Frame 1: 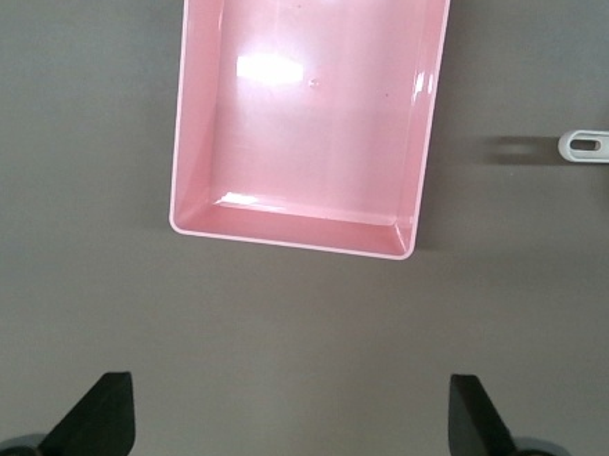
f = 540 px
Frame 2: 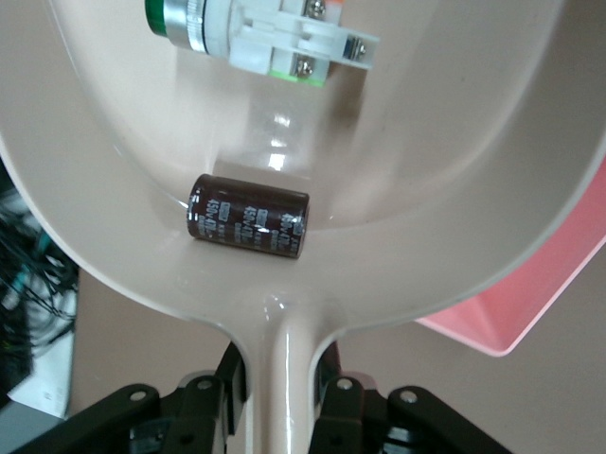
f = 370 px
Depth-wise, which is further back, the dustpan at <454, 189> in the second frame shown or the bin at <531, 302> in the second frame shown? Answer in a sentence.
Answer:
The more distant is the bin.
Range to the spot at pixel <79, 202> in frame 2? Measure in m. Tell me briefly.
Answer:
Looks like 0.155 meters.
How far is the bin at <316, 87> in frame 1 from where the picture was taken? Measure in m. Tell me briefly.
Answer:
Approximately 0.586 meters.
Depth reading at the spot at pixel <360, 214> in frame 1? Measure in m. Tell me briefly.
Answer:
Depth: 0.608 meters.
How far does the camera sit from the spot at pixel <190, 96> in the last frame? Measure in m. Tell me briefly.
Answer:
0.182 meters or so.
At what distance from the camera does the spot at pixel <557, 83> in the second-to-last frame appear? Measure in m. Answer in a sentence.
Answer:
It's 0.566 meters away.
